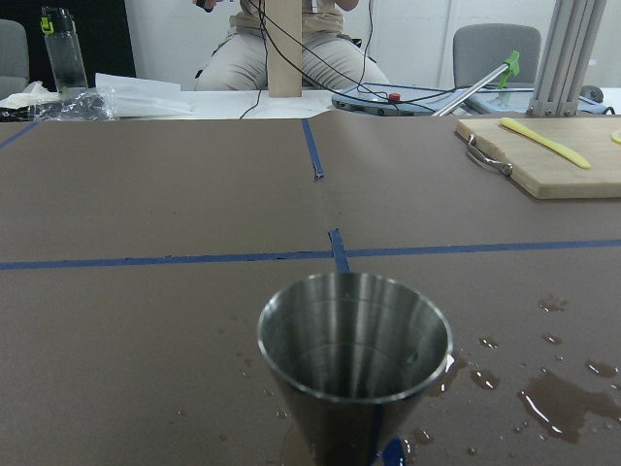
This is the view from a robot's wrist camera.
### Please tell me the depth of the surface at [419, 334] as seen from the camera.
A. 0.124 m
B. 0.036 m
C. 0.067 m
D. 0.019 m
A

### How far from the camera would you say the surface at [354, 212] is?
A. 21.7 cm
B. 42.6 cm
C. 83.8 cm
B

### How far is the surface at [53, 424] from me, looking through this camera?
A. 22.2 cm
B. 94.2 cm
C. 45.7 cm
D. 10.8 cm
A

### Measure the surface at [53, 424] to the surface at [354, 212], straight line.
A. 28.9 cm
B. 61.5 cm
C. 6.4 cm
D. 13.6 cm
A

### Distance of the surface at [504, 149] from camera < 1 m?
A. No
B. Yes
B

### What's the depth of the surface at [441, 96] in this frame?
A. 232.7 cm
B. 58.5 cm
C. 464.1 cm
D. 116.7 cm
D

